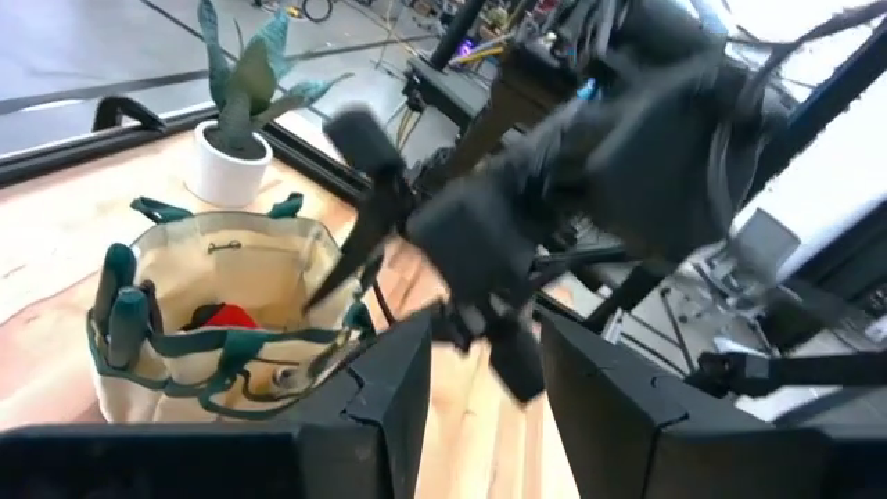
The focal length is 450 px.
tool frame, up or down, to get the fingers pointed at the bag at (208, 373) down
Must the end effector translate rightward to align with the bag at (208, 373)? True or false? false
